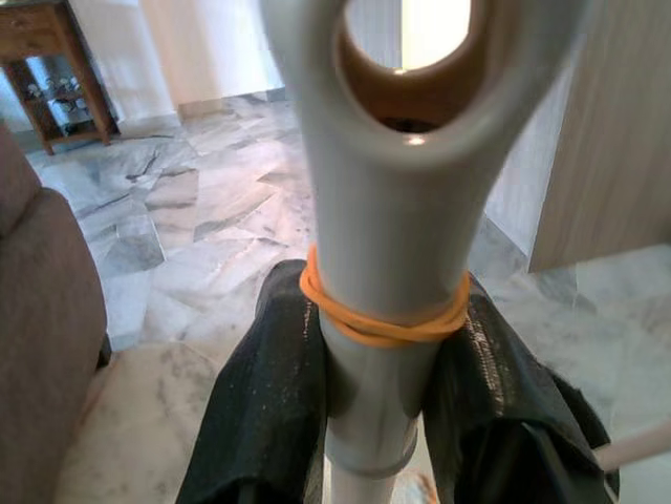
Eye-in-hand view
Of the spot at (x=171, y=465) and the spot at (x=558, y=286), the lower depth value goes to the spot at (x=171, y=465).
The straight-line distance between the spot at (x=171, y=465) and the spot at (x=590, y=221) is 45in.
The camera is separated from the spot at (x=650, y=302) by 42in.
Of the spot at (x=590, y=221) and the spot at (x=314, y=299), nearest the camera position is the spot at (x=314, y=299).
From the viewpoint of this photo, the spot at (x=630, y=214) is 45in away.
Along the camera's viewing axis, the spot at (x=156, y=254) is 57in out.
